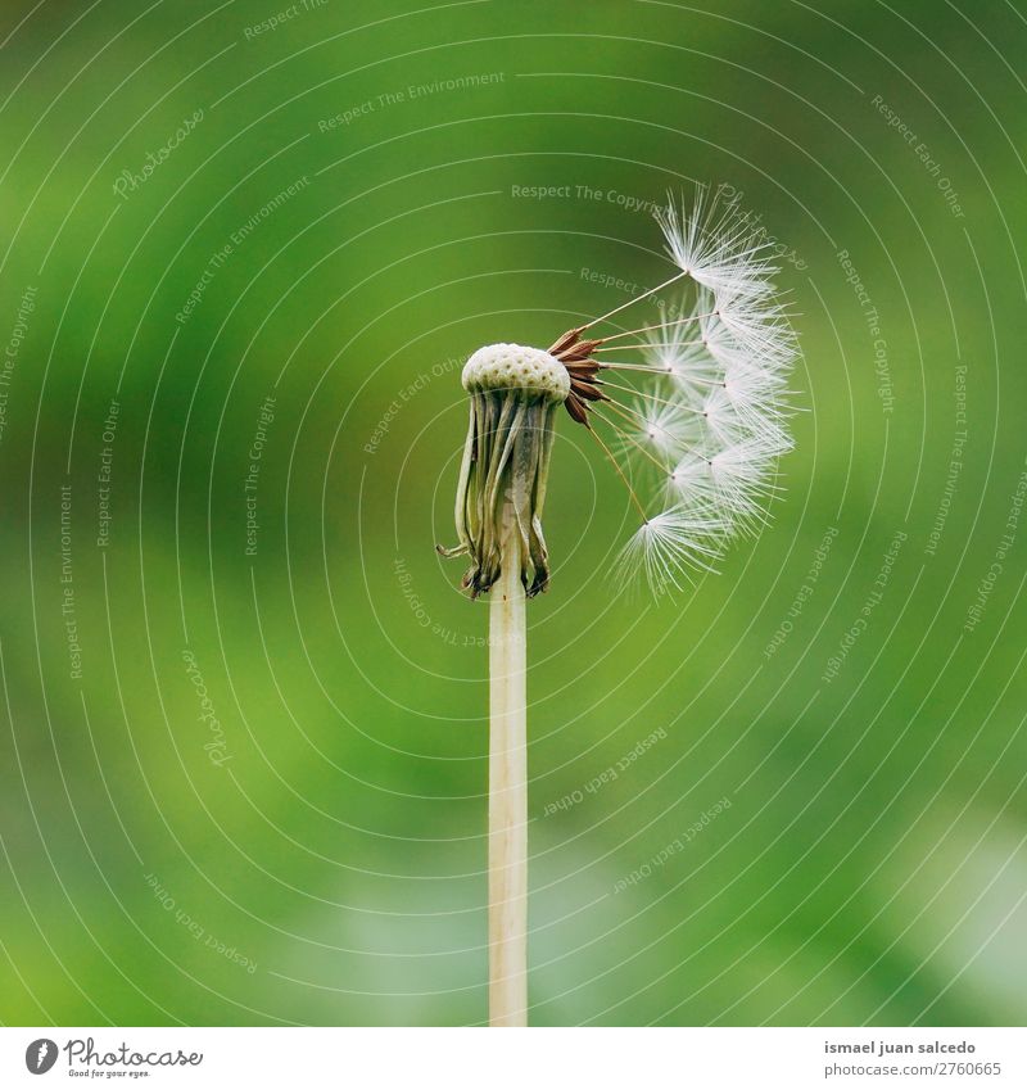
The slender stalk at (509, 786) vs the white fluff at (710, 397): is the first one nearer the camera?
Yes.
In this picture, how far from the camera is the spot at (258, 1)?
18.0 cm.
What's the depth of the spot at (129, 360) in this frame?
17.7 cm.
